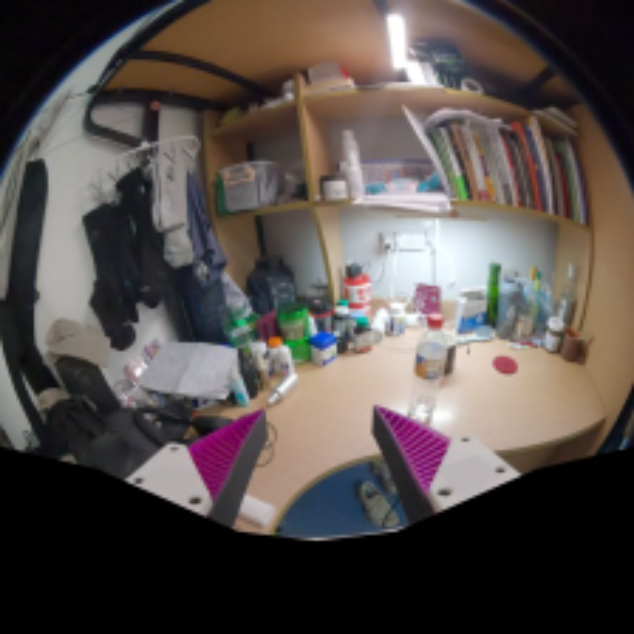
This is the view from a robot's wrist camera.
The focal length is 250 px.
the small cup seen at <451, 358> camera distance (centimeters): 61.3
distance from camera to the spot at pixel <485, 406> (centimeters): 48.4
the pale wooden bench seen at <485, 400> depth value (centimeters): 50.2
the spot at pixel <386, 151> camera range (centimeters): 82.1
